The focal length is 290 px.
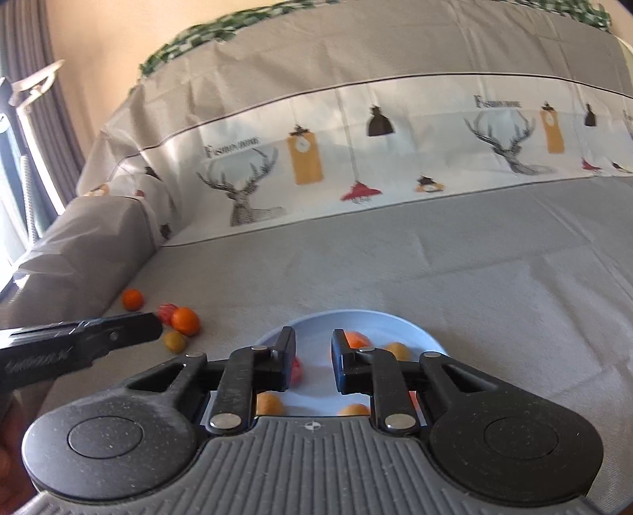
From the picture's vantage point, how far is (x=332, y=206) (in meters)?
0.556

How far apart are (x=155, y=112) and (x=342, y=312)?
25.69 inches

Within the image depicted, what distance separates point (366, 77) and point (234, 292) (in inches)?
19.43

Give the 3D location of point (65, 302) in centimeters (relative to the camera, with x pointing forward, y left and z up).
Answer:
(32.5, 37.0, -5.4)

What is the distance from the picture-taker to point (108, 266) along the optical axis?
1.392 feet

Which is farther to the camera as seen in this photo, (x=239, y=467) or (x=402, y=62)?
(x=402, y=62)

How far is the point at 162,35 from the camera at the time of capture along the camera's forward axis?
0.589 meters

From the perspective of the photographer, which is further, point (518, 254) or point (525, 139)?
point (525, 139)

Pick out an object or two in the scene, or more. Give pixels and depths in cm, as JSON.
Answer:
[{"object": "orange", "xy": [185, 320], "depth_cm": 33.9}, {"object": "light blue plate", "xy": [380, 323], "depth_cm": 27.5}, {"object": "grey covered armrest", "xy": [79, 254], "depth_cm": 36.9}]

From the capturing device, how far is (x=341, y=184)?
1.952 feet

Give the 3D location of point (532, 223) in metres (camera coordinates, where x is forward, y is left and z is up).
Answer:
(0.366, -0.339, 0.067)

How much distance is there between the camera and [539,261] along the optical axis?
0.988 ft

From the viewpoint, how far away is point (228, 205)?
0.635 meters

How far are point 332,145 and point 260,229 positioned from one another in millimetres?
229

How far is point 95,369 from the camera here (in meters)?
0.317

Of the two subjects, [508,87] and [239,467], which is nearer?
[239,467]

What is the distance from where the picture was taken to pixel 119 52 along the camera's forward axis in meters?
0.608

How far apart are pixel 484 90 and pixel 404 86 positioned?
0.614 feet
